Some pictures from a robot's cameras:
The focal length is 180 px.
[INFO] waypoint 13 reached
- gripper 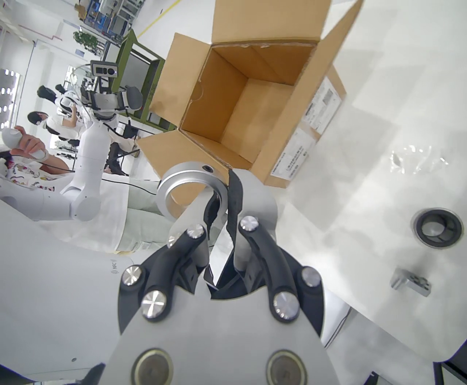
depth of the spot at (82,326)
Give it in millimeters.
approximately 229 millimeters
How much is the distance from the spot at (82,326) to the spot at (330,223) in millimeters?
approximately 449 millimeters
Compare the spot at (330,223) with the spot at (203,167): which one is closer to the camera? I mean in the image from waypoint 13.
the spot at (203,167)
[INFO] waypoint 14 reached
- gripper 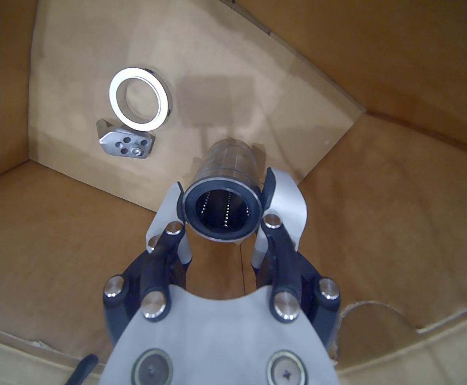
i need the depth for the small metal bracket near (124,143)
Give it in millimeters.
approximately 156 millimeters
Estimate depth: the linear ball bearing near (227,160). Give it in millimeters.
approximately 114 millimeters
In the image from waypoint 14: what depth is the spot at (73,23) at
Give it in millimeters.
approximately 120 millimeters
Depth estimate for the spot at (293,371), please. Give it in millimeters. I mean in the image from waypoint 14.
approximately 42 millimeters
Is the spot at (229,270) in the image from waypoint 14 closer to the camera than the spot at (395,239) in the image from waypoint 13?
yes
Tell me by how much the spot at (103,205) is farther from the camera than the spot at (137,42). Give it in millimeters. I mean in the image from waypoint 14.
approximately 66 millimeters
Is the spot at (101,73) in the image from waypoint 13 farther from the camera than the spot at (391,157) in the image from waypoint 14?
yes
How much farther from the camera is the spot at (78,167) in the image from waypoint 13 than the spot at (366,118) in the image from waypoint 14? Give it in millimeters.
402 millimeters
